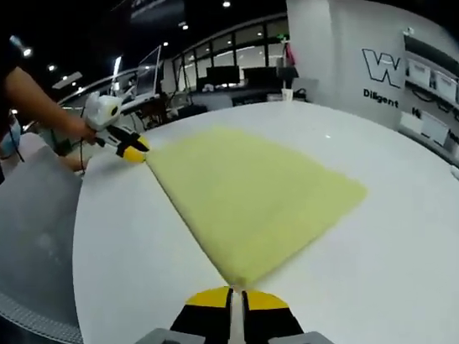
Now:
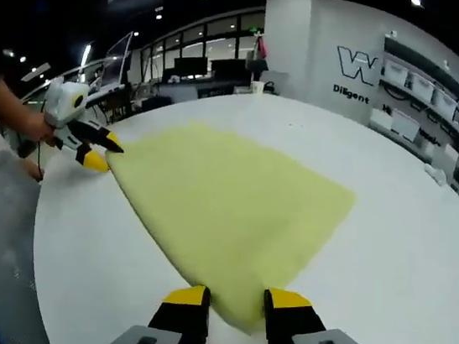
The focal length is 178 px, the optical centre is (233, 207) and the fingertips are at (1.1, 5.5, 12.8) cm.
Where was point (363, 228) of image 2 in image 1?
[370, 219]
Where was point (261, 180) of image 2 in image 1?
[278, 176]
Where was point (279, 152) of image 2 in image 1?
[299, 153]
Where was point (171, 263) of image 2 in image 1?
[194, 237]
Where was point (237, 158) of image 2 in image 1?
[260, 159]
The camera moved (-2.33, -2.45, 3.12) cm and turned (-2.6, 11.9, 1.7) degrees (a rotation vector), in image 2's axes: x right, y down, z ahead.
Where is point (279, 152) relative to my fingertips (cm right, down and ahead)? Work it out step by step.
Same point in image 1: (299, 153)
Lens distortion: too large to triangulate
Depth: about 28.6 cm
Right of the camera: about 7.8 cm
Down from the camera: about -9.4 cm
From the fingertips = (right, down, depth) - fingertips = (7.8, -9.4, 28.6) - (1.1, 5.5, 12.8) = (6.7, -14.9, 15.8) cm
Between the fingers? no
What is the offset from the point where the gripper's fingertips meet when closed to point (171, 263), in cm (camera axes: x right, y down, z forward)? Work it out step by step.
Same point in image 1: (194, 237)
Lens distortion: too large to triangulate
Depth: about 13.5 cm
Right of the camera: about -5.1 cm
Down from the camera: about 4.7 cm
From the fingertips = (right, down, depth) - fingertips = (-5.1, 4.7, 13.5) - (1.1, 5.5, 12.8) = (-6.2, -0.8, 0.7) cm
Between the fingers? no
